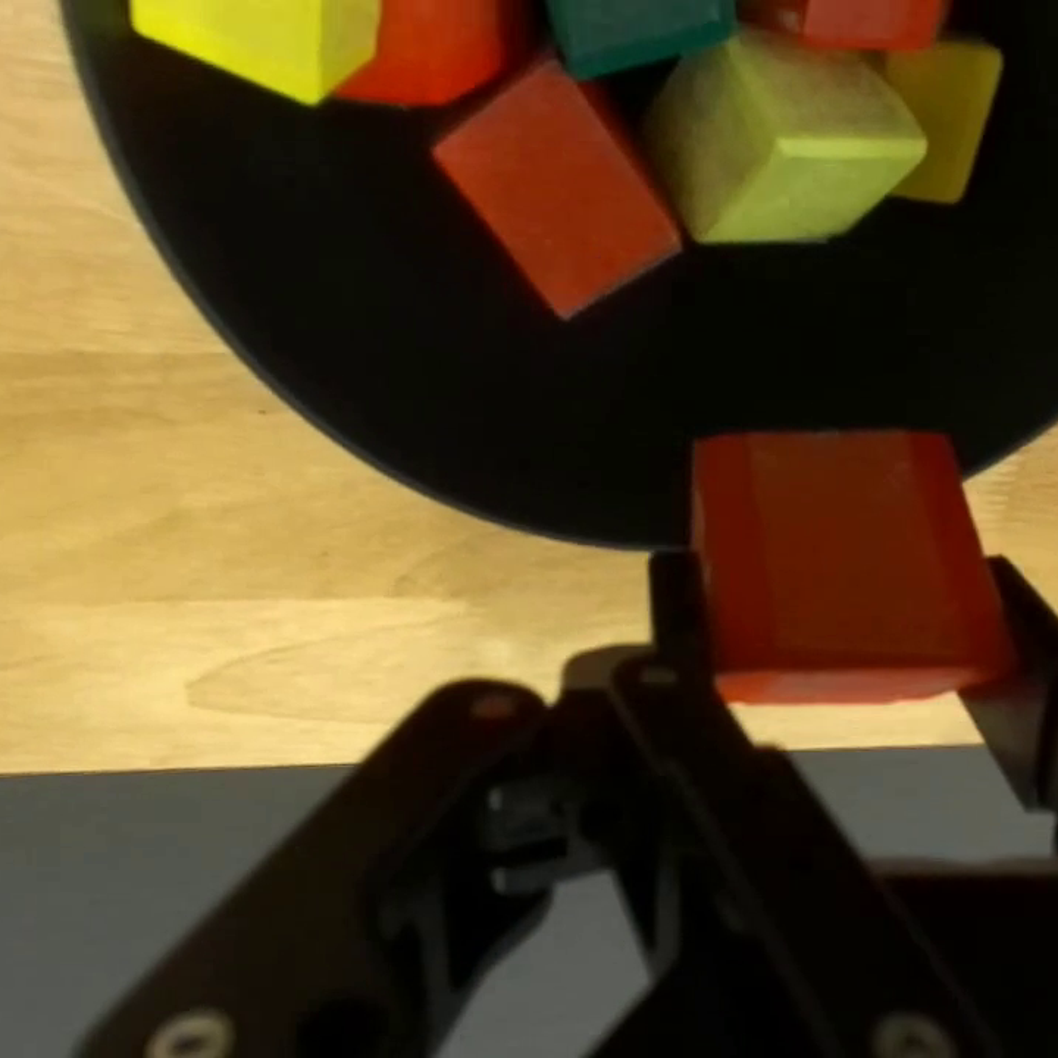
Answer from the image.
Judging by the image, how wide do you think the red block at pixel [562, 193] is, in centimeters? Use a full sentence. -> The span of the red block at pixel [562, 193] from edge to edge is 3.7 centimeters.
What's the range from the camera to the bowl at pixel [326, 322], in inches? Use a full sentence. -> From the viewpoint of this photo, the bowl at pixel [326, 322] is 6.9 inches away.
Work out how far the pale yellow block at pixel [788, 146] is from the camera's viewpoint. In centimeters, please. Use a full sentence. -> Seen from the camera, the pale yellow block at pixel [788, 146] lies at a depth of 16.7 centimeters.
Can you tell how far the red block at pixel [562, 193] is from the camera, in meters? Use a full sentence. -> The red block at pixel [562, 193] sits 0.180 meters from the camera.
